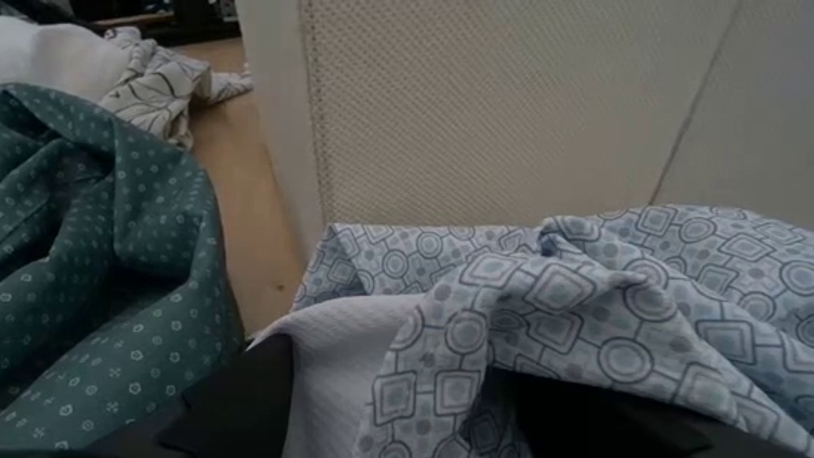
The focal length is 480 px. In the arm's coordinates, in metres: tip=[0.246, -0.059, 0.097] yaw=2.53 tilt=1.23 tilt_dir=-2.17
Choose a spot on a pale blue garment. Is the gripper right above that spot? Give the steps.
Pale blue garment: pixel (434, 402)
Going straight down, the gripper lands at: (404, 351)
Gap right in the picture ≈ 0.003 m
Gap up in the picture ≈ -0.029 m
Picture right, in the arm's axes = (cos(yaw), sin(yaw)) = (cos(2.53), sin(2.53)) = (-0.819, 0.574)
Picture up, in the arm's axes = (-sin(yaw), cos(yaw)) = (-0.574, -0.819)
Move = gap right · picture right + gap up · picture up = 0.003 · (-0.819, 0.574) + (-0.029) · (-0.574, -0.819) = (0.014, 0.025) m
New position = tip + move = (0.246, -0.059) + (0.014, 0.025) = (0.260, -0.034) m
Length of the move = √(0.014² + 0.025²) = 0.029 m
Lined up (within 0.02 m)? 0.029 ≥ 0.02, so no
